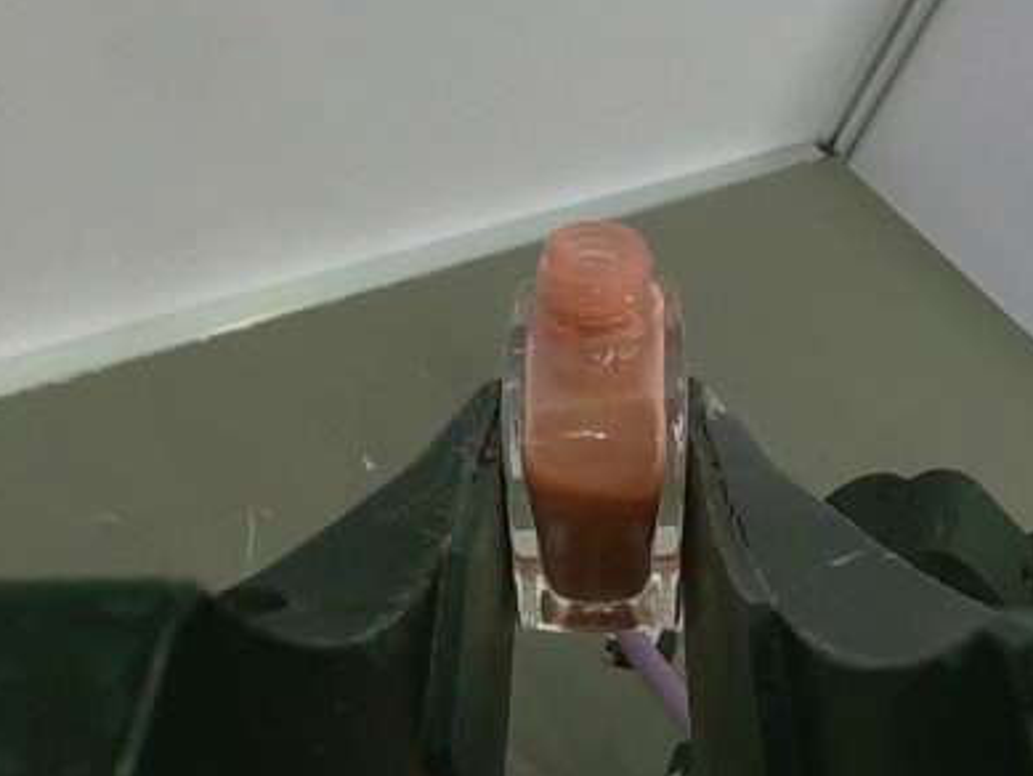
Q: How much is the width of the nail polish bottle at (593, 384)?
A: 19 mm
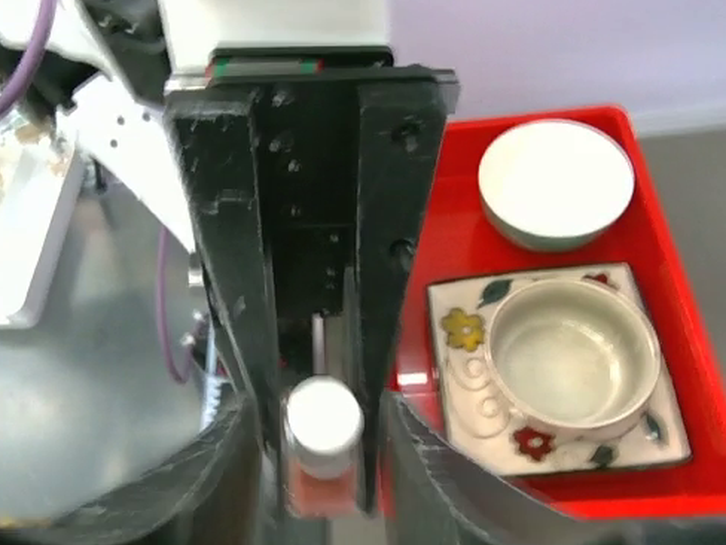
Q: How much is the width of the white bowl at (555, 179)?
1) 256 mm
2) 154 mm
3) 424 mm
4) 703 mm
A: 2)
